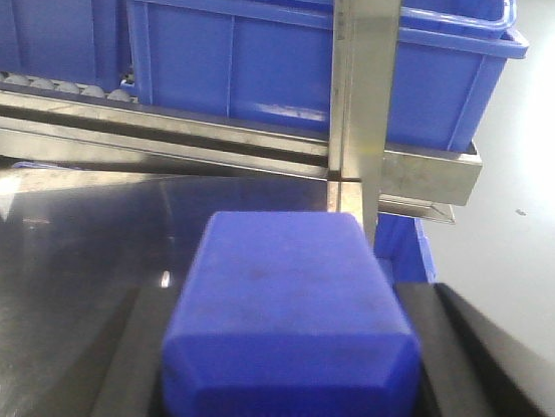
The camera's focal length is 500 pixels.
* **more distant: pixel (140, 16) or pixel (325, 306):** Pixel (140, 16)
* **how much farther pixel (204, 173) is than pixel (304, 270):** 0.52 metres
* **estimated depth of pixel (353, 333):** 0.08 metres
